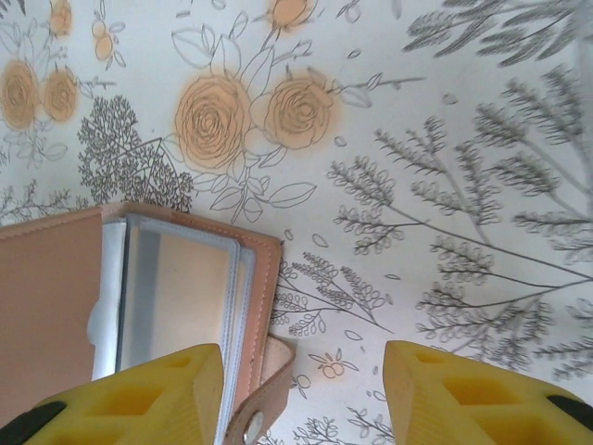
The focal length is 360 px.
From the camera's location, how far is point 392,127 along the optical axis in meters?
0.12

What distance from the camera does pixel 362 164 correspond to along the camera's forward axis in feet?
0.41

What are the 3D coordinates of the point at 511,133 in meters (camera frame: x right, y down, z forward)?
(0.063, -0.026, 0.106)

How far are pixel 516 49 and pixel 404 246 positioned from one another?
0.219 feet

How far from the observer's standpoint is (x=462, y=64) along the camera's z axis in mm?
110

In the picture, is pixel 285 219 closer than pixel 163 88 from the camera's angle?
Yes

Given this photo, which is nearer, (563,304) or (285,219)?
(563,304)

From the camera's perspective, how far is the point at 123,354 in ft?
0.56

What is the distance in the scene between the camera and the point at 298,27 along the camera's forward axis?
5.20 inches

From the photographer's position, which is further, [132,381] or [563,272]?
[563,272]

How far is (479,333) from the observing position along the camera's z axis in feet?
0.38

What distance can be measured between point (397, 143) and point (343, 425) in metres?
0.11

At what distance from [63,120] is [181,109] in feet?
0.28

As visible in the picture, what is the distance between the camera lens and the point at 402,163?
12.0 centimetres

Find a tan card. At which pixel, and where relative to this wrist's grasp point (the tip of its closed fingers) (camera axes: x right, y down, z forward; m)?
(177, 283), offset (-0.055, -0.009, 0.065)

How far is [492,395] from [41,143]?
24.7 cm

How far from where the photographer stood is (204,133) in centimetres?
15.5

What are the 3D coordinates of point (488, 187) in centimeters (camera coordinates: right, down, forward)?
(5.8, -1.1, 11.0)
